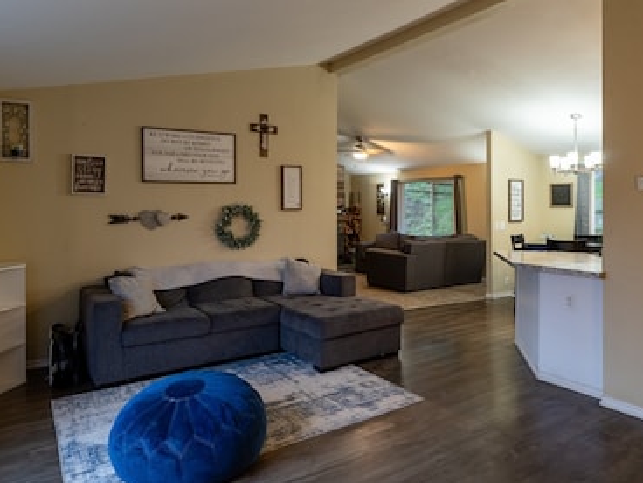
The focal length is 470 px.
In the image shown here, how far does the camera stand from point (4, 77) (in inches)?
140

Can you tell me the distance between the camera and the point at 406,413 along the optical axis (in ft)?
10.7

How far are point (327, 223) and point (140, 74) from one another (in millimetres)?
2681

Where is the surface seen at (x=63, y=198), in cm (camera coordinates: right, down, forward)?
(-232, -40, 432)

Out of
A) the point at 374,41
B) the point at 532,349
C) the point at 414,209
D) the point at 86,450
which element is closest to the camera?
the point at 86,450

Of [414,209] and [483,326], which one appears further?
[414,209]

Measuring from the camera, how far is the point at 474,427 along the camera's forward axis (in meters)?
3.02

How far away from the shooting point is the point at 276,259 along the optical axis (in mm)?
5446

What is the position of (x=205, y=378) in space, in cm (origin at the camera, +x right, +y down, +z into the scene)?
(-67, 79, 281)

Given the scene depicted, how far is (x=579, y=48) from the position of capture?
4.59 metres

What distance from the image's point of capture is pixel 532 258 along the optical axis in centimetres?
437

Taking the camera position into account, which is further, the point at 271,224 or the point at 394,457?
the point at 271,224

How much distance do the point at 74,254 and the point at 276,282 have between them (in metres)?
1.98

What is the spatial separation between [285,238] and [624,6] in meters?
3.85

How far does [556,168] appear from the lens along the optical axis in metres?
6.19

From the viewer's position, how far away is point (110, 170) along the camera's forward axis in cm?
451

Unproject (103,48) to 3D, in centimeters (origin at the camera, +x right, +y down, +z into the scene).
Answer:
(-156, -139, 338)

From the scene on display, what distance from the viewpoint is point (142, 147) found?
4630 mm

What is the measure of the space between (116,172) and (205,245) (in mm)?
1136

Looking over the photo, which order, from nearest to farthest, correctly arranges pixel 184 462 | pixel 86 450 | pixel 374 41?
1. pixel 184 462
2. pixel 86 450
3. pixel 374 41

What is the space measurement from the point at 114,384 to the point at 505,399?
2.96 m

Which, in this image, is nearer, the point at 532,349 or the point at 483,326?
the point at 532,349

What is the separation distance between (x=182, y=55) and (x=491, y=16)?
2.79 metres
